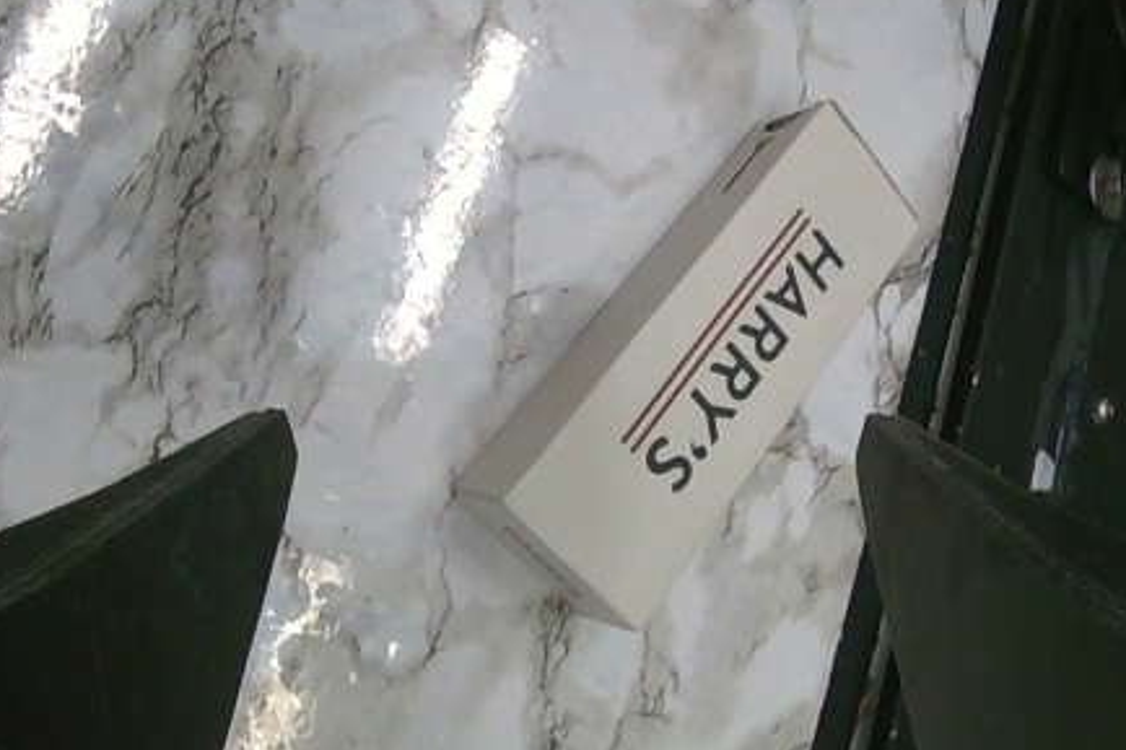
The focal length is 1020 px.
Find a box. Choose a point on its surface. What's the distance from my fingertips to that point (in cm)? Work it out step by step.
Where the fingertips would meet: at (573, 439), depth ≈ 14.9 cm
Box: at (618, 465), depth ≈ 27.5 cm
Ahead = object depth - fingertip depth = 27.5 - 14.9 = 12.6 cm
Right of the fingertips ≈ 0.7 cm
Down from the fingertips ≈ 2.3 cm
Distance = sqrt(ahead^2 + right^2 + down^2) = sqrt(12.6^2 + 0.7^2 + 2.3^2) = 12.8 cm
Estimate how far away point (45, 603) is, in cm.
8.6
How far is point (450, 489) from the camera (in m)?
0.286
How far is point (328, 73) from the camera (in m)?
0.275
